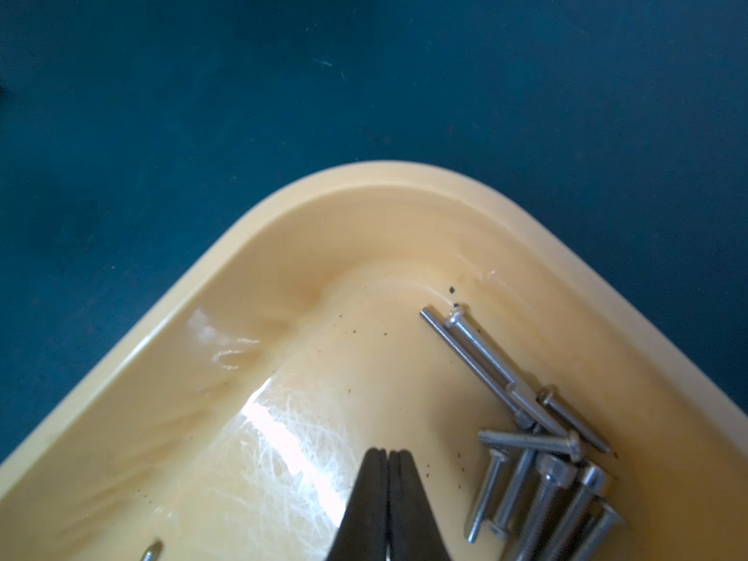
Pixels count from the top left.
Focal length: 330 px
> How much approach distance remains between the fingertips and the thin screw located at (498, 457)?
About 2.1 cm along the axis.
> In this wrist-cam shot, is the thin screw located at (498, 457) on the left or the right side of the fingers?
Pretty sure it's right.
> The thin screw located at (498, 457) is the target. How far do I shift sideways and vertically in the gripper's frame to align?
It's 4.5 cm right and 2.2 cm down in the gripper's frame.
